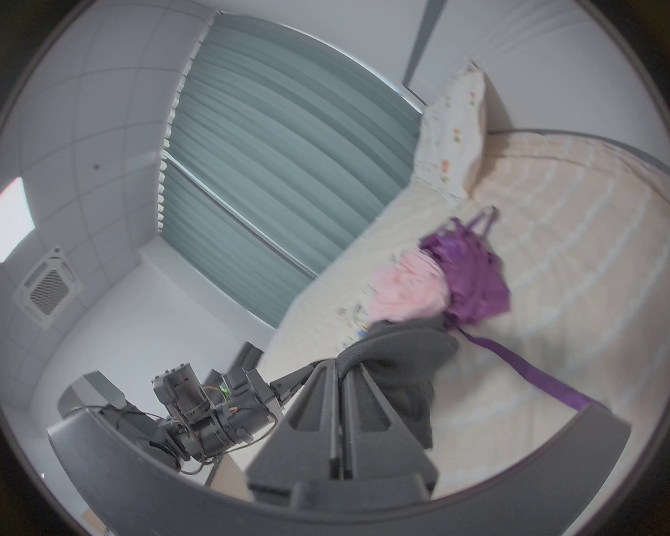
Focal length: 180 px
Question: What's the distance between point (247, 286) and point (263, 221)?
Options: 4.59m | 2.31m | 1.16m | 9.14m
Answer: 1.16m

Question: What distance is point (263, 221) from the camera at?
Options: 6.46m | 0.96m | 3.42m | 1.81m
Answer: 1.81m

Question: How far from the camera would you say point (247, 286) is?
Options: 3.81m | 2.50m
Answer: 2.50m

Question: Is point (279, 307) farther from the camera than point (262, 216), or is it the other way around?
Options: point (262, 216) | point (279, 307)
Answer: point (279, 307)

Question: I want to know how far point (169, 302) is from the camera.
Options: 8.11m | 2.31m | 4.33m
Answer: 2.31m

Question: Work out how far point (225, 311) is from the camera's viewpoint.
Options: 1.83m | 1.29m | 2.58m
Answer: 2.58m

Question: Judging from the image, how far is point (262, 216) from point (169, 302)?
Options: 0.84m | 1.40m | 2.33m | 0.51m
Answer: 2.33m

